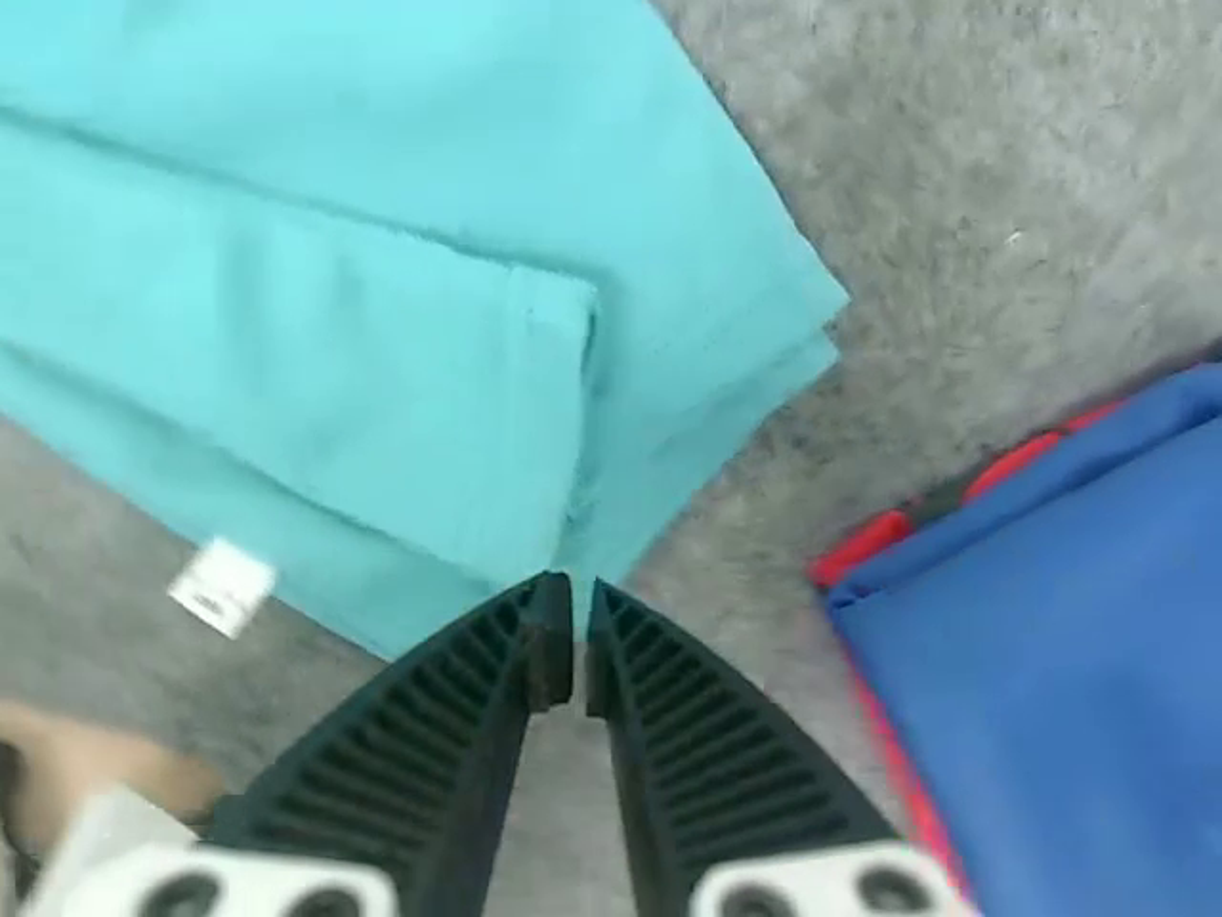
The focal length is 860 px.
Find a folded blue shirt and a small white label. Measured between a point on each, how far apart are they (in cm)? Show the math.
Folded blue shirt: at (1070, 633), depth ≈ 20.5 cm
Small white label: at (222, 583), depth ≈ 18.2 cm
Difference in the image plane ≈ 19.1 cm
Depth difference = 20.5 - 18.2 = 2.3 cm
Straight-line distance = sqrt(difference in the image plane^2 + depth difference^2) = sqrt(19.1^2 + 2.3^2) = 19.2 cm
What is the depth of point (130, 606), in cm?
17.8
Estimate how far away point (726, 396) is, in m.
0.207
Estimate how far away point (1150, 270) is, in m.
0.232
